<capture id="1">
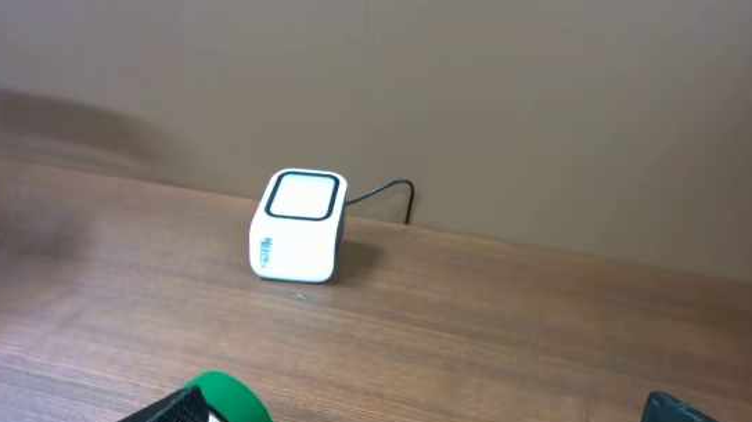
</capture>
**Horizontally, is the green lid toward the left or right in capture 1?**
left

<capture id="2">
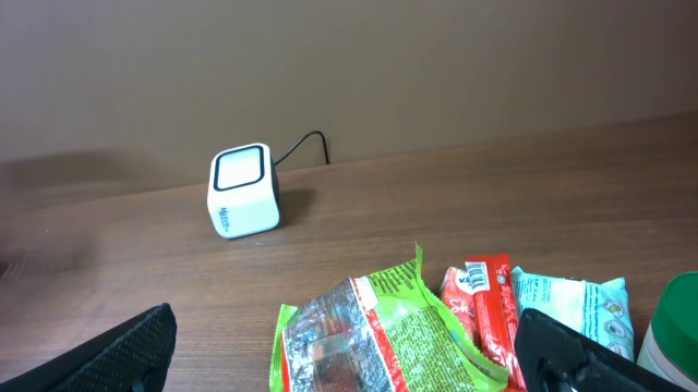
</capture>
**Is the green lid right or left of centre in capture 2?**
right

